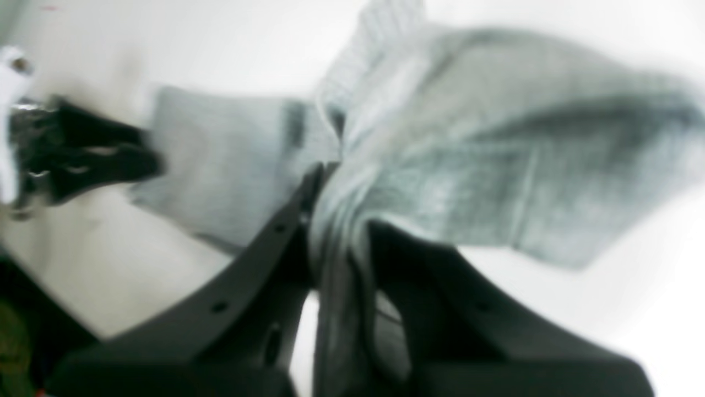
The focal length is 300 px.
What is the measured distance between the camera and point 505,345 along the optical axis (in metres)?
0.05

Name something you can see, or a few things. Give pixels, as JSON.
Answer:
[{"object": "T-shirt", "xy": [495, 154]}]

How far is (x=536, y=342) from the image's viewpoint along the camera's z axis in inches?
1.88

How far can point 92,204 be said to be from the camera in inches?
13.50
